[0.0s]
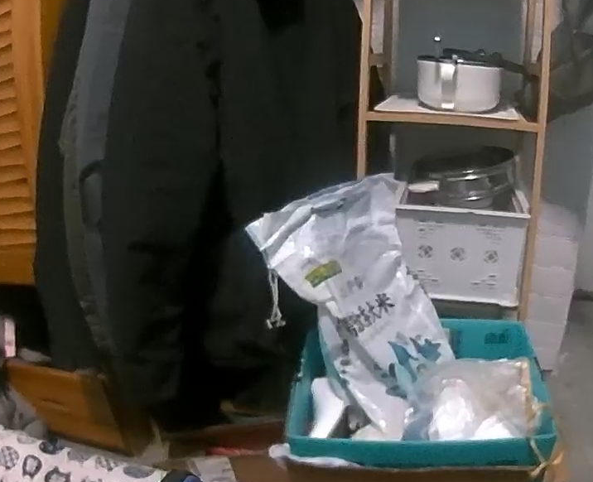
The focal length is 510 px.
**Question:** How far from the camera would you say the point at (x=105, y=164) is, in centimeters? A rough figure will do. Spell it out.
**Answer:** Sixty-nine centimetres

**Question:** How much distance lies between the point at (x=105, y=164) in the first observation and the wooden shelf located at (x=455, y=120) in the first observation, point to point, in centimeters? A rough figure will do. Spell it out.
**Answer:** Fifty-three centimetres

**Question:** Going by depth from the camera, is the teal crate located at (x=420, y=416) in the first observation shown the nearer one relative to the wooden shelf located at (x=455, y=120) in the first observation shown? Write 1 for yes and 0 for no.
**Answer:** 1

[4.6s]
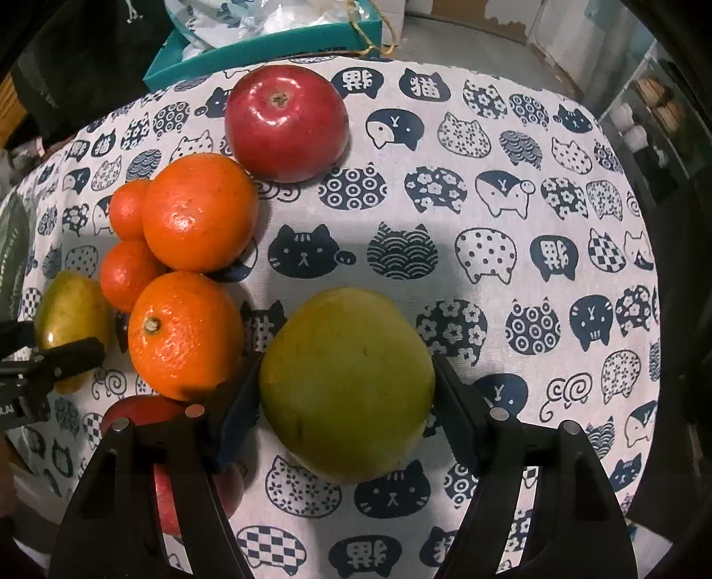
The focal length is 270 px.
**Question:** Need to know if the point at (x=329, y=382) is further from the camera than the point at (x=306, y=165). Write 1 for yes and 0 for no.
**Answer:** 0

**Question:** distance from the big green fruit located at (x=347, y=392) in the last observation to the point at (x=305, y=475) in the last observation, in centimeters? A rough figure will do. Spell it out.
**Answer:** Eight centimetres

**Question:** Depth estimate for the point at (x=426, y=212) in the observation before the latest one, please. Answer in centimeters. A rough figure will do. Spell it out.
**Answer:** Seventy-nine centimetres

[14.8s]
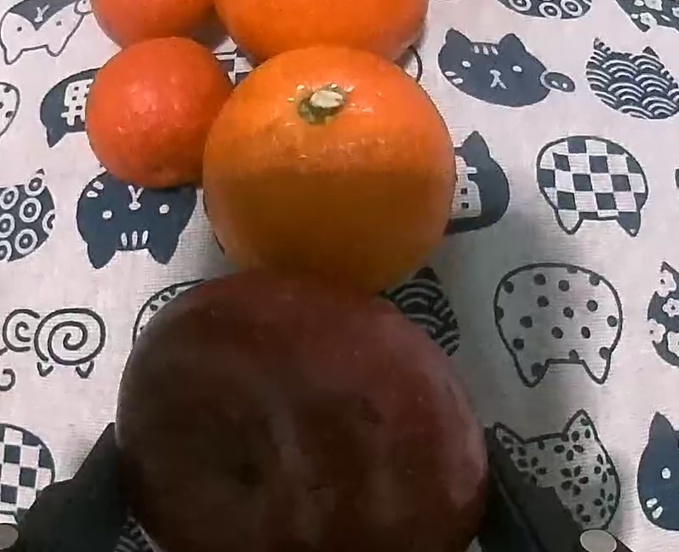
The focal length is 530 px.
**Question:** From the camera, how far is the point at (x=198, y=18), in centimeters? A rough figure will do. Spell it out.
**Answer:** Fifteen centimetres

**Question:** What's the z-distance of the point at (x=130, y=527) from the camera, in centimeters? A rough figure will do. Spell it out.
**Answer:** Twelve centimetres

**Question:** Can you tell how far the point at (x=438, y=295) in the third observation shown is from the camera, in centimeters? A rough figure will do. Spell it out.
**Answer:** Fourteen centimetres

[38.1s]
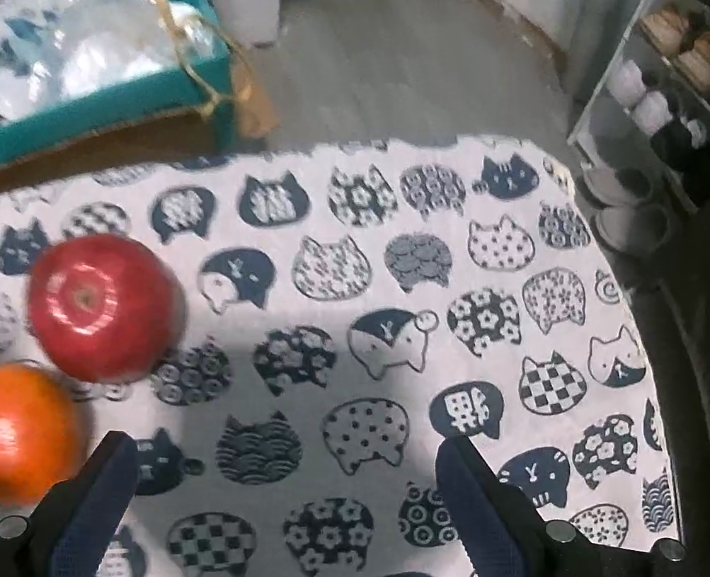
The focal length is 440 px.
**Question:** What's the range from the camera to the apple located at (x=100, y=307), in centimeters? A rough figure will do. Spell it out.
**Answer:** Fifteen centimetres

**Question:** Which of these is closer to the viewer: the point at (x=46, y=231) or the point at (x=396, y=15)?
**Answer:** The point at (x=46, y=231)

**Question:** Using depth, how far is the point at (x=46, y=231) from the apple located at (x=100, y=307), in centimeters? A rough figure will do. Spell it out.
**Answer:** Ten centimetres

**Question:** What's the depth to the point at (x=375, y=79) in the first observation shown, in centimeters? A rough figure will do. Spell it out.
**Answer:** Ninety-two centimetres

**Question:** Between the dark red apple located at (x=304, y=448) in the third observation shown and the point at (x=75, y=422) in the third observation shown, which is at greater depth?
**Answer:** The point at (x=75, y=422) in the third observation shown

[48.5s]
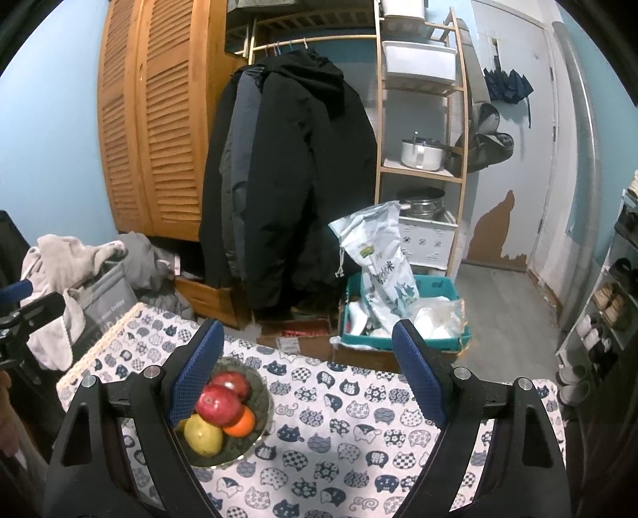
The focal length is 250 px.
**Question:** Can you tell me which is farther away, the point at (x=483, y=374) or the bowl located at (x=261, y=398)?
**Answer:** The point at (x=483, y=374)

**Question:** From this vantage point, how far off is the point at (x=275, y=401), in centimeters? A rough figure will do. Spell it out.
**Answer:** Thirty-nine centimetres

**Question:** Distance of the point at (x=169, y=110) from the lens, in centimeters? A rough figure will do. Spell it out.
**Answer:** Sixty-three centimetres

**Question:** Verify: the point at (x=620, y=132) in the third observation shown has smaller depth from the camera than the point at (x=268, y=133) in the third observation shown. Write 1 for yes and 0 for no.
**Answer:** 0

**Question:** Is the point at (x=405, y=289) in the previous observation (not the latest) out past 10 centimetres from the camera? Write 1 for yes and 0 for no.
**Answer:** 1

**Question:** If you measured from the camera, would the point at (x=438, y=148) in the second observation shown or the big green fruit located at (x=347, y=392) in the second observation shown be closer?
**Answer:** The big green fruit located at (x=347, y=392) in the second observation shown

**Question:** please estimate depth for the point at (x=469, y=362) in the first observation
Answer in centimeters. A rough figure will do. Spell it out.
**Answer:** Fifty-nine centimetres

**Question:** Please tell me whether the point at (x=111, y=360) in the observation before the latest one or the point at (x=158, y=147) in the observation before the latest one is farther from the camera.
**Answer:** The point at (x=158, y=147) in the observation before the latest one

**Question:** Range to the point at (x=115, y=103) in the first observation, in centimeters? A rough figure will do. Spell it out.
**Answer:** Sixty-seven centimetres

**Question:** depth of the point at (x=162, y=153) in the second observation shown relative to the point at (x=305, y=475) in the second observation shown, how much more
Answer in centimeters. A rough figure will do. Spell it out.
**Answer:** Five centimetres

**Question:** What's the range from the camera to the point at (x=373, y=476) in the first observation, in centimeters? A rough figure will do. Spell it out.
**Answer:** Sixty centimetres

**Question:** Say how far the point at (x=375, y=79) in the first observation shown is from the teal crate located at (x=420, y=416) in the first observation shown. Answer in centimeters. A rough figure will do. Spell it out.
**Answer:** Sixty-one centimetres

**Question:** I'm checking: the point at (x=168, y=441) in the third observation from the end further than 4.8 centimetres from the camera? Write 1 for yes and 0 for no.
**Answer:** 1

